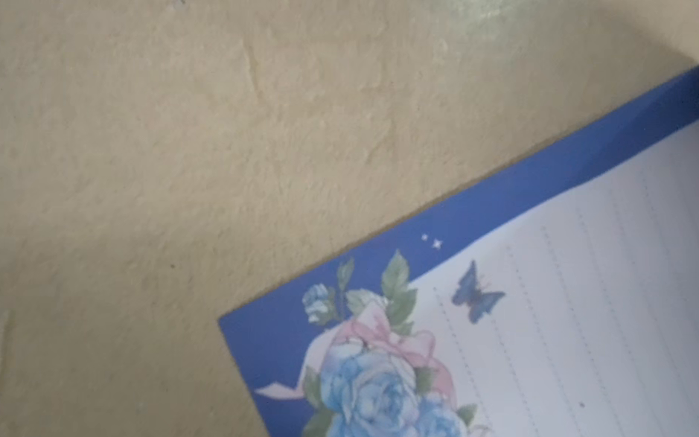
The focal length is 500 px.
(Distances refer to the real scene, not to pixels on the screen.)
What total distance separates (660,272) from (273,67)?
0.325ft

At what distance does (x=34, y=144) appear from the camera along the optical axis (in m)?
0.087

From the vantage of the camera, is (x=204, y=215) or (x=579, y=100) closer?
(x=204, y=215)

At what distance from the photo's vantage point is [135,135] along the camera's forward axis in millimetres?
92

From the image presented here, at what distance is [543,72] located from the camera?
0.115 m

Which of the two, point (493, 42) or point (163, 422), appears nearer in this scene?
point (163, 422)

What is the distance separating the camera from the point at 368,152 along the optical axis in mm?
103

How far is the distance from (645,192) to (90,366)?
12.5cm

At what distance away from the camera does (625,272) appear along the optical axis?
119 mm

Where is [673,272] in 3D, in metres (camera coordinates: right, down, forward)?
(0.076, 0.012, 0.122)

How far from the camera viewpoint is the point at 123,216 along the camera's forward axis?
91 mm

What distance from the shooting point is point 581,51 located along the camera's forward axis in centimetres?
11.7

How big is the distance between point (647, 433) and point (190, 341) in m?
0.107

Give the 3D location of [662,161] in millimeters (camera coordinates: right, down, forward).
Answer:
(73, -12, 122)

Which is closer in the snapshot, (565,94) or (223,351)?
(223,351)

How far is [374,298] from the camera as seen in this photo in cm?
10.3

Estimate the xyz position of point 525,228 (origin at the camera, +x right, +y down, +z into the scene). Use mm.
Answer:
(38, 2, 112)

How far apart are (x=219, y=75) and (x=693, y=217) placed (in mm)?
113

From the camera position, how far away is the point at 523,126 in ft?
0.371
